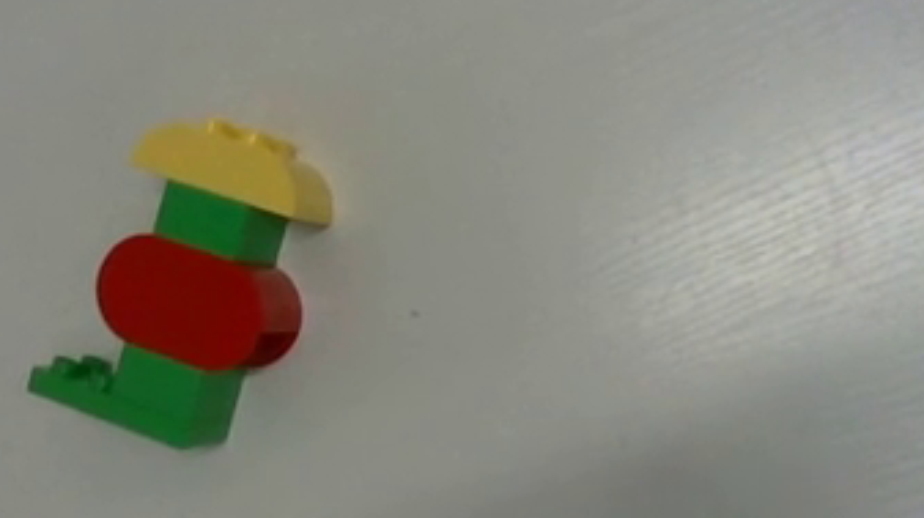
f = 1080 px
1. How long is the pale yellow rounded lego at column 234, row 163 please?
I'd guess 5.9 centimetres.
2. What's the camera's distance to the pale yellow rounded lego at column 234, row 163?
Somewhere near 34.1 centimetres.
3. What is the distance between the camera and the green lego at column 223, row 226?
Somewhere near 34.3 centimetres.
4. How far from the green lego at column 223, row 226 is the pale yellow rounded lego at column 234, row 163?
Approximately 2.0 centimetres.
